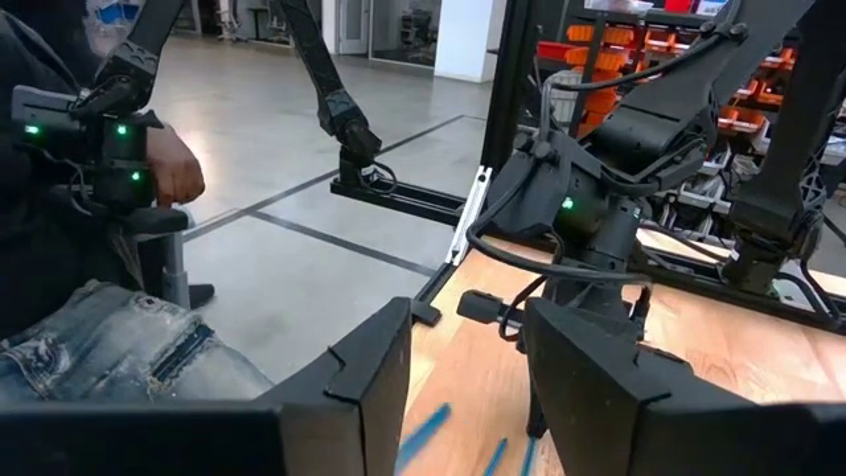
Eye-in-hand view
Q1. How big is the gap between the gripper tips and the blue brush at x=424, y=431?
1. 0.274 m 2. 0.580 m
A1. 1. 0.274 m

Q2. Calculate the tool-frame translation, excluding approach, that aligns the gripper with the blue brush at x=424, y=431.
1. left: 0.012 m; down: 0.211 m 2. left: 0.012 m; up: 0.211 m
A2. 1. left: 0.012 m; down: 0.211 m

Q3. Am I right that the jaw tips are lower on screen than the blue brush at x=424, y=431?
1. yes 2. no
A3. 2. no

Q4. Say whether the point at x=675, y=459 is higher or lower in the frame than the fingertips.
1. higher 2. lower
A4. 2. lower

